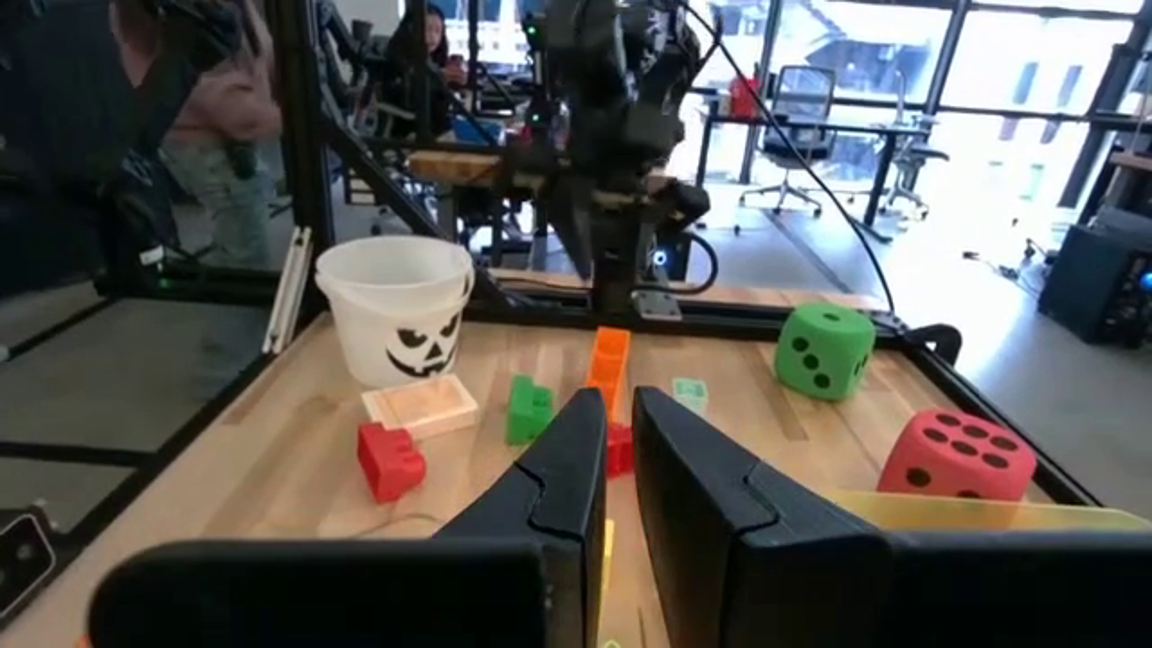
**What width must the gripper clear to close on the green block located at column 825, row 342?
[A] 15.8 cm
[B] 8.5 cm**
[B]

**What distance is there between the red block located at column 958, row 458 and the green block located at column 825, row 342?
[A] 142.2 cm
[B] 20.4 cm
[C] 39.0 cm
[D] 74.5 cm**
[B]

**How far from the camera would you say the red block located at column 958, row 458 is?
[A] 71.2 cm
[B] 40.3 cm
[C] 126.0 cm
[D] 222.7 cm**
[B]

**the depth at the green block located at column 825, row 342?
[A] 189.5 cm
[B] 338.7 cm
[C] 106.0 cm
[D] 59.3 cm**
[D]

